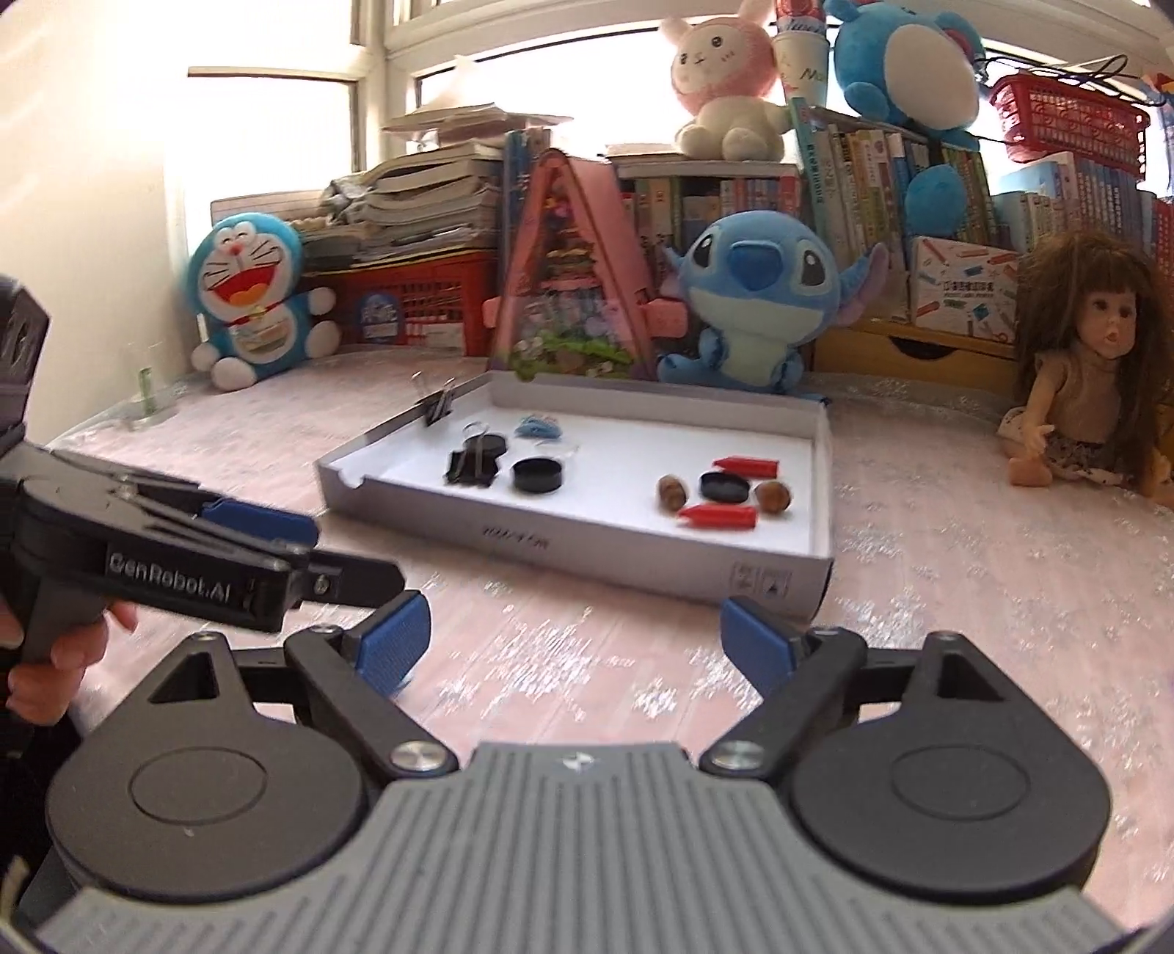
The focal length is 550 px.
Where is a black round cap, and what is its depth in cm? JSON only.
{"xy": [536, 475], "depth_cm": 34.7}
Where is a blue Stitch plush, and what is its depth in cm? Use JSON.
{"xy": [902, 64], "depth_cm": 38.7}
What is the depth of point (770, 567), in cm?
22.4
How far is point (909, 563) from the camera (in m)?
0.259
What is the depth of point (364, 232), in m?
0.625
